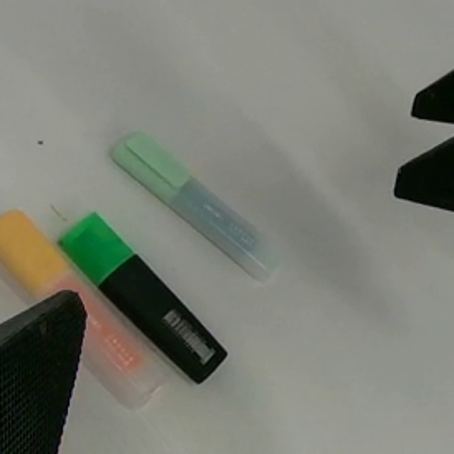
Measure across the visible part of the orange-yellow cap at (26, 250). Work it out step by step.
Actual span ≈ 2.4 cm
Opposite edges: (7, 269), (43, 235)
Apparent span = √((43 − 7)² + (269 − 235)²) = 50 px
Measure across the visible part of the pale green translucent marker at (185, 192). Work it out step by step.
Actual span ≈ 11.6 cm
Opposite edges: (122, 140), (274, 267)
Apparent span = √((274 − 122)² + (267 − 140)²) = 198 px
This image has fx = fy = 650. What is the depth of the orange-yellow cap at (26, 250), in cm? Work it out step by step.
Depth = focal length × actual span ÷ apparent span = 650 × 2.4 ÷ 50 = 31.2 cm
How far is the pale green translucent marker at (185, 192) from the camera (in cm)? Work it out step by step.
Depth = focal length × actual span ÷ apparent span = 650 × 11.6 ÷ 198 = 38.1 cm
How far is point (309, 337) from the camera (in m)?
0.381
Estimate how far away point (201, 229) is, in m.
0.379
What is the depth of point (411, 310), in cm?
42.3
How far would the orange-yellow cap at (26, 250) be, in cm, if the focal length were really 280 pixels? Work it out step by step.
Depth = focal length × actual span ÷ apparent span = 280 × 2.4 ÷ 50 = 13.4 cm
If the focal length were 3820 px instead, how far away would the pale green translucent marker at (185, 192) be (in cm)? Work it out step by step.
Depth = focal length × actual span ÷ apparent span = 3820 × 11.6 ÷ 198 = 223.8 cm
